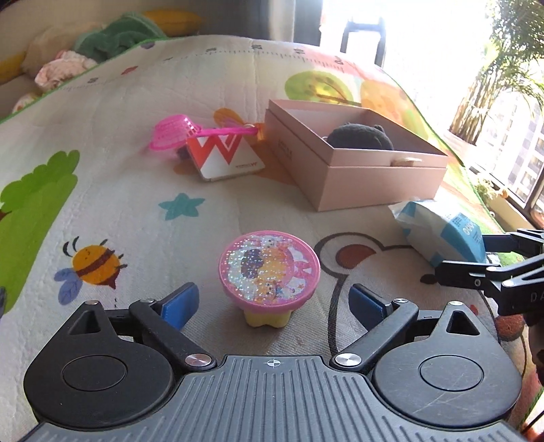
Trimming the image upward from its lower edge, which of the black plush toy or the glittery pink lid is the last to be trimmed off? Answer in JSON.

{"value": "the black plush toy"}

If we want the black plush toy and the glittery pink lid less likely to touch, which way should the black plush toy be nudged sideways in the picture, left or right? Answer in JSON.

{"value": "right"}

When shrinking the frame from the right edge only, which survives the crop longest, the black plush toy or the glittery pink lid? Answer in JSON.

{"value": "the glittery pink lid"}

